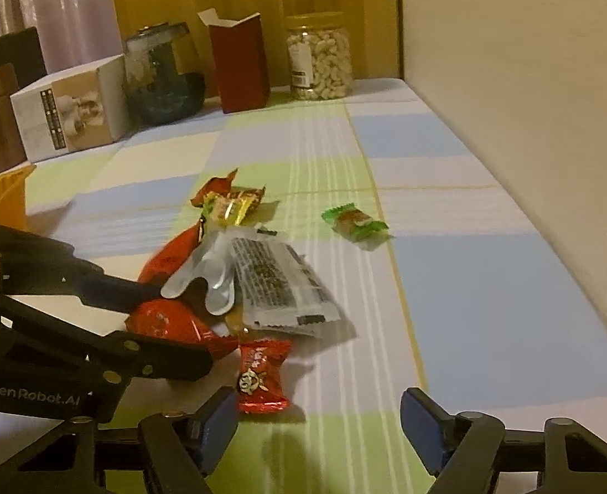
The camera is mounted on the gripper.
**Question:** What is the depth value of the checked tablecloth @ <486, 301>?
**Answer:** 23.2 centimeters

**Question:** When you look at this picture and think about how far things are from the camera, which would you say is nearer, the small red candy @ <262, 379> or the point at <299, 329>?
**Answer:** the small red candy @ <262, 379>

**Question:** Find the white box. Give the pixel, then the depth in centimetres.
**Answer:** <71, 107>, 57.5 centimeters

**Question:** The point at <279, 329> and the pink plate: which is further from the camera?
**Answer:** I can't find the pink plate in this picture.

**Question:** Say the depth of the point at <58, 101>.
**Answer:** 56.5 centimeters

